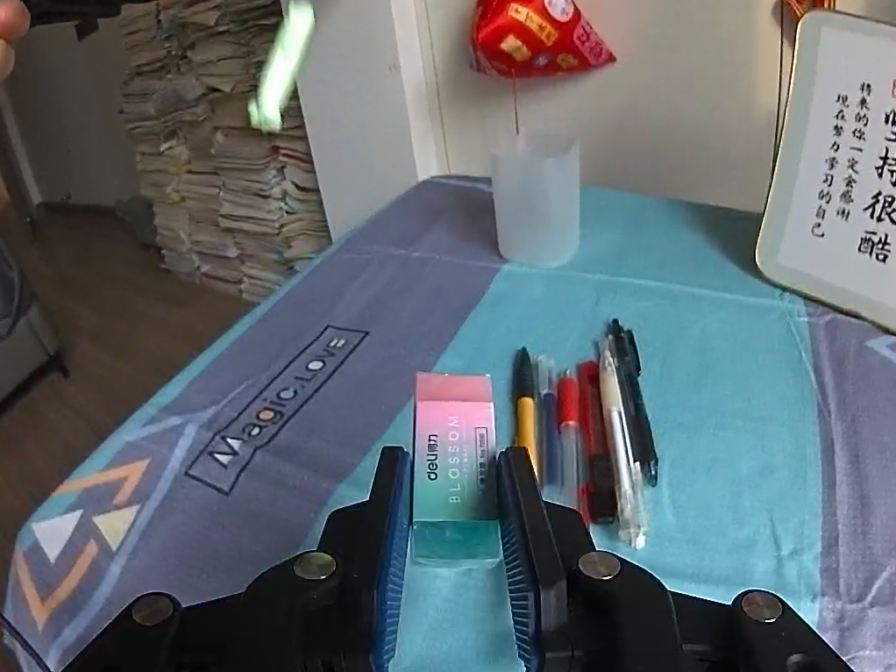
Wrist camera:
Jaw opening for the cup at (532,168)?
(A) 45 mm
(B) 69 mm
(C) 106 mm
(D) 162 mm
(B) 69 mm
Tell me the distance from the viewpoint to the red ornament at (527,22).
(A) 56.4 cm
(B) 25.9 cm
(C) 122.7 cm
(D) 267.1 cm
(A) 56.4 cm
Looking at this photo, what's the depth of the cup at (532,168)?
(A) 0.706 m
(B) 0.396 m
(B) 0.396 m
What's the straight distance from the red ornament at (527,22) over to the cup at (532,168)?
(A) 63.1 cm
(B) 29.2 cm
(B) 29.2 cm
